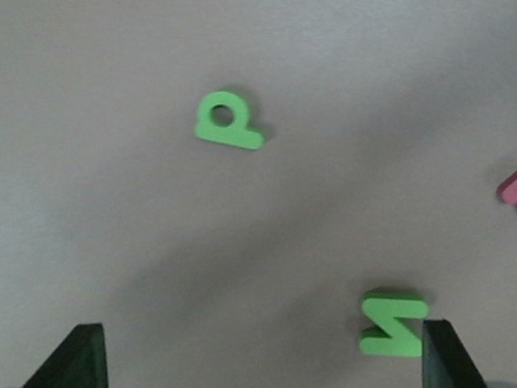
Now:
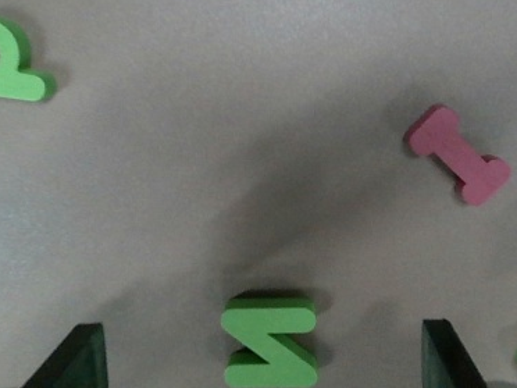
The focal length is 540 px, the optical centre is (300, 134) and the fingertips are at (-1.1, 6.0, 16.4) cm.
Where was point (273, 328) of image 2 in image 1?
[398, 313]
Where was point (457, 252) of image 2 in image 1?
out of view
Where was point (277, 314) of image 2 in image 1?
[401, 304]
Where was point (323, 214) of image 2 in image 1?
[434, 238]
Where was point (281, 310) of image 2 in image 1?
[404, 301]
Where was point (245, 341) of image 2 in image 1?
[377, 321]
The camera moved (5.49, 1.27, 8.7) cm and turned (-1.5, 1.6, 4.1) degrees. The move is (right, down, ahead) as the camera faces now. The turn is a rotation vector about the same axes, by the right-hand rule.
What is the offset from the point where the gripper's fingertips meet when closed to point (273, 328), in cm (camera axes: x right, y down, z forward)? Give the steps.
Match in image 1: (398, 313)
Lens distortion: small
Corrected for the turn = (398, 313) rotated by (1.5, -1.6, -4.1) degrees = (394, 290)
Parallax in x = 394 - 273 = 121 px
Pixels from centre = 394 - 300 = 94 px
Depth = (focal length * move right - pixels from centre * move ahead) / parallax = (540 * 5.49 - 94 * 8.7) / 121 = (2964.6 - 817.8) / 121 = 2146.8 / 121 = 17.7 cm
Right of the camera = (x - centre x) * depth / focal length = (273 - 300) * 17.7 / 540 = -0.9 cm
Down from the camera = (y - centre y) * depth / focal length = (328 - 134) * 17.7 / 540 = 6.4 cm
From the fingertips = (right, down, depth) - fingertips = (-0.9, 6.4, 17.7) - (-1.1, 6.0, 16.4) = (0.2, 0.4, 1.3) cm
Between the fingers? maybe
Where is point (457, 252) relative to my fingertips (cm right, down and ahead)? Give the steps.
Match in image 1: out of view, so can't triangulate
Estimated depth ~ 17.9 cm
Right of the camera = (x - centre x) * depth / focal length = (457 - 300) * 17.9 / 540 = 5.2 cm
Down from the camera = (y - centre y) * depth / focal length = (252 - 134) * 17.9 / 540 = 3.9 cm
From the fingertips = (right, down, depth) - fingertips = (5.2, 3.9, 17.9) - (-1.1, 6.0, 16.4) = (6.3, -2.1, 1.5) cm
Between the fingers? no
